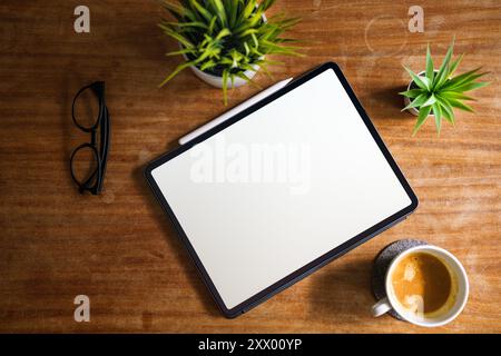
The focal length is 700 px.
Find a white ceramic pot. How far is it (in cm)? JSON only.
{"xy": [219, 79], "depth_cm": 83.6}
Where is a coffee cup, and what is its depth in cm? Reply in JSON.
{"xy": [424, 287], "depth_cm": 84.1}
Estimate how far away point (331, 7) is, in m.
0.895
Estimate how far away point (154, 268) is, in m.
0.873
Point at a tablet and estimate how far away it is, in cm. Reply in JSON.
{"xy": [281, 189], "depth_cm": 86.8}
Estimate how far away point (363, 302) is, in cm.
86.7
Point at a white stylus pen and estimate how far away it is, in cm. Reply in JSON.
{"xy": [234, 110], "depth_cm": 87.2}
